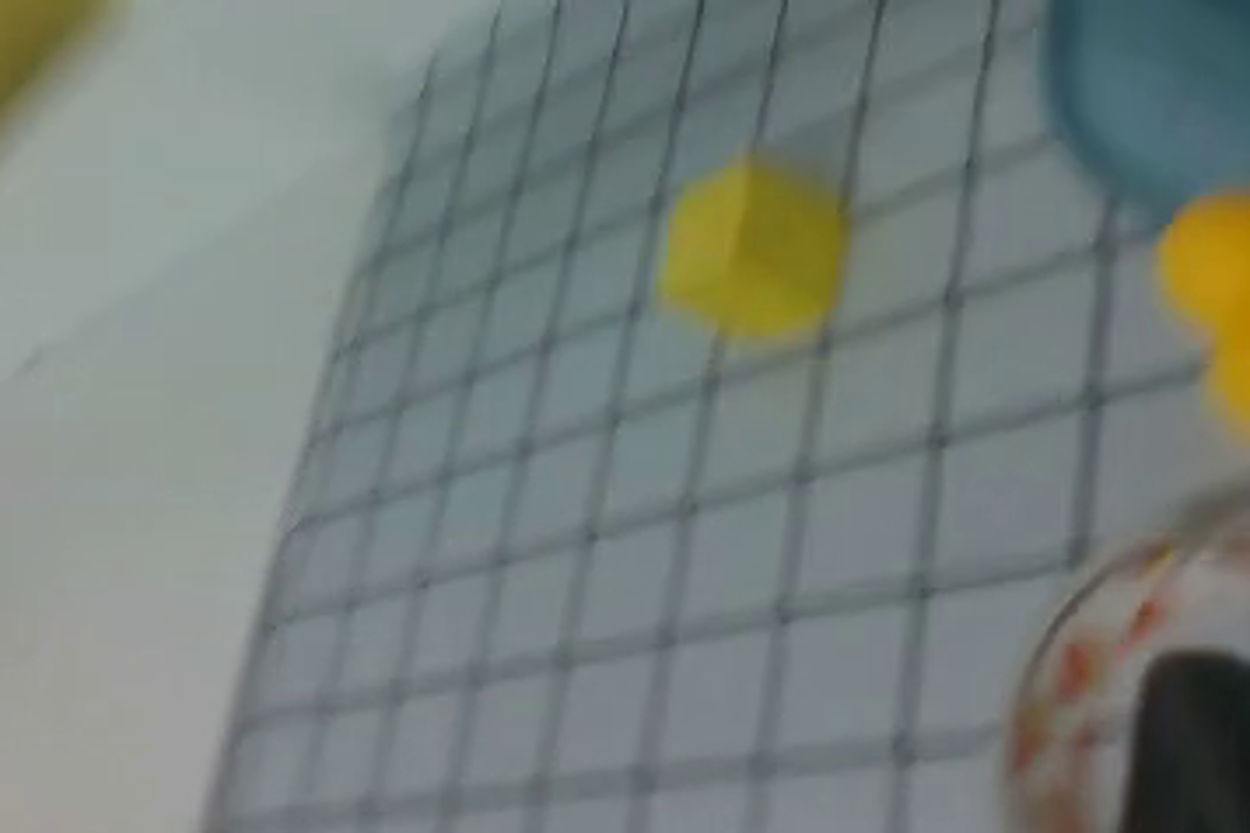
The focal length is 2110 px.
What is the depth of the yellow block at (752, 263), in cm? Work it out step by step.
Physical span ≈ 4.6 cm
Opposite edges: (738, 339), (770, 167)
Span in pixels = √((770 − 738)² + (339 − 167)²) = 175 px
Distance = focal length × physical span ÷ span in pixels = 2110 × 4.6 ÷ 175 = 55.5 cm
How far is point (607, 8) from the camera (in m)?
0.726
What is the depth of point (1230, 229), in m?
0.402
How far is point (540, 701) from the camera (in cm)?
57.6
